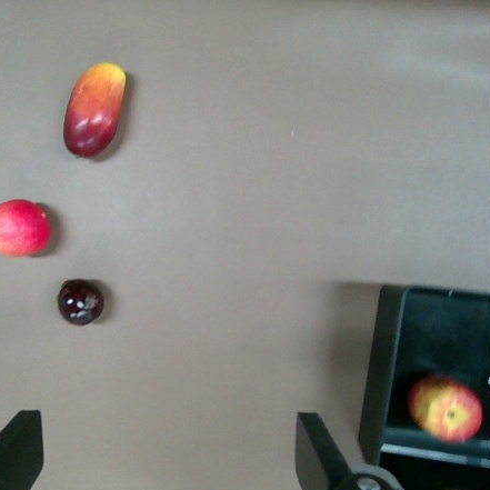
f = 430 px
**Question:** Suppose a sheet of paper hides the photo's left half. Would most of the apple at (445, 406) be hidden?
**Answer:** No

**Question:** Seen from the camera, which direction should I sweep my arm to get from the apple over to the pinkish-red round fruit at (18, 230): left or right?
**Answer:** Left

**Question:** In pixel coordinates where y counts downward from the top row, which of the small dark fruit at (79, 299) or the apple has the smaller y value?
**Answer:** The small dark fruit

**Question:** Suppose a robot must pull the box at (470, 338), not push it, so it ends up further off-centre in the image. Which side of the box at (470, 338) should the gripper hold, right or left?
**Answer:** Right

